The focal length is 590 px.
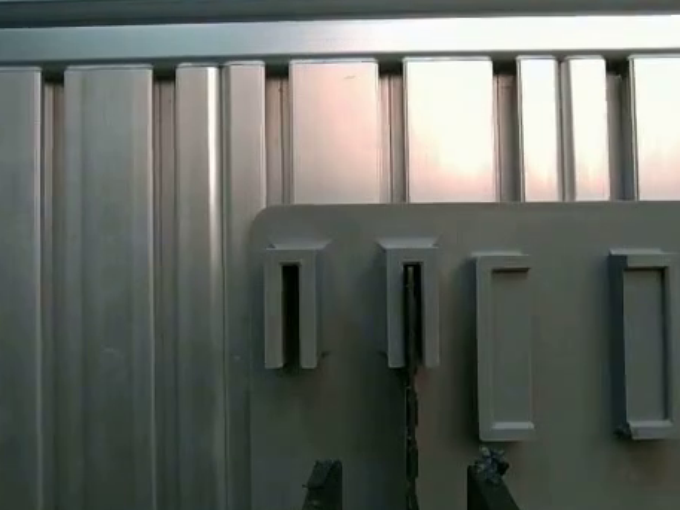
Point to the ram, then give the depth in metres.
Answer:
(409, 458), 0.188 metres

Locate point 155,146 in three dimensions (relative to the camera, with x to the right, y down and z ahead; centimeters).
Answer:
(-6.4, -3.8, 20.7)

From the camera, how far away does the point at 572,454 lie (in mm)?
196

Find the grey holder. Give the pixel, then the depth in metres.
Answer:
(555,488), 0.196 metres

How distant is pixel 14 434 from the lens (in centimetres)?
20.8

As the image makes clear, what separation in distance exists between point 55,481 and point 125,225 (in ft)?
0.30

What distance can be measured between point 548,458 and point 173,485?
127mm

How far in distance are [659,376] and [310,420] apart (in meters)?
0.11

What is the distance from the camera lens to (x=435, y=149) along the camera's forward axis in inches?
7.95

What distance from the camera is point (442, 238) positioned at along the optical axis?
0.20 metres

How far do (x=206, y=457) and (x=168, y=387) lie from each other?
1.06 inches

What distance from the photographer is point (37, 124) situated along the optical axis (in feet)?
0.68

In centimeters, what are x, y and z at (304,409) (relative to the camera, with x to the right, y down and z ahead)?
(-1.2, 5.1, 19.9)

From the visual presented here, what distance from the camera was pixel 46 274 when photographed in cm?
20.7

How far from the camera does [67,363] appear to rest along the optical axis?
20.7 centimetres

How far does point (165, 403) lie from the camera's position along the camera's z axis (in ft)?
0.68
